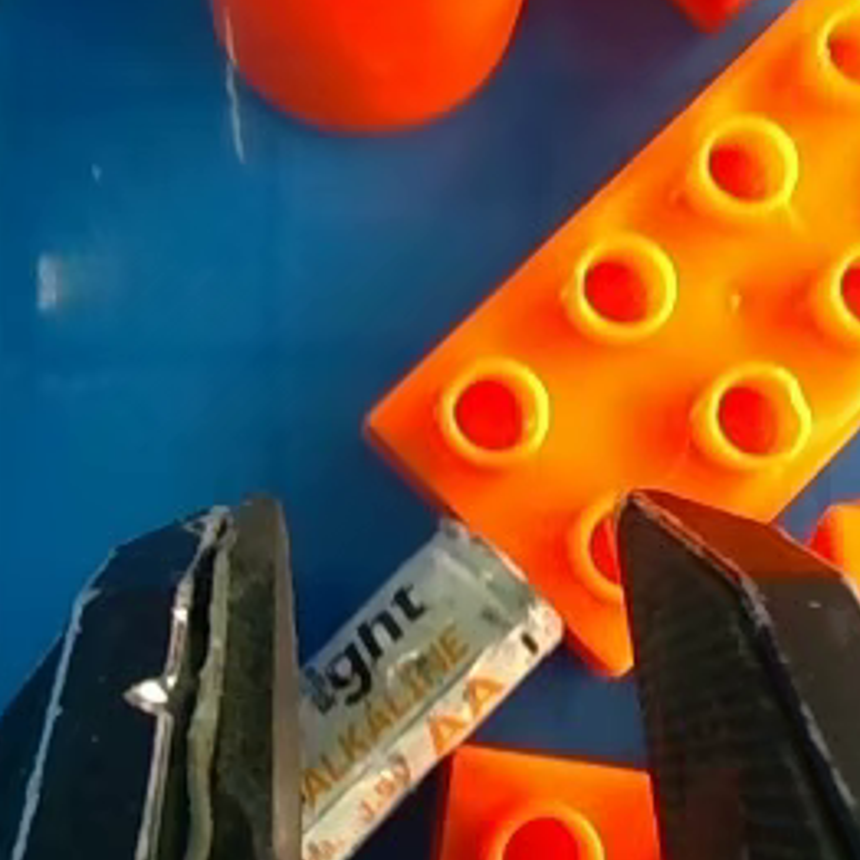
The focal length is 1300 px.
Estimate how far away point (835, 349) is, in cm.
10.8
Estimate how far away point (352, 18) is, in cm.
10.2
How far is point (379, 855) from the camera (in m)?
0.115
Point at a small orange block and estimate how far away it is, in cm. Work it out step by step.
Location: (766, 270)
Opposite edges: (602, 191), (848, 433)
Span in pixels = √((848 - 602)² + (433 - 191)²) = 345 px
Real span ≈ 2.9 cm
Distance from the camera = focal length × real span / span in pixels = 1300 × 2.9 / 345 = 10.9 cm
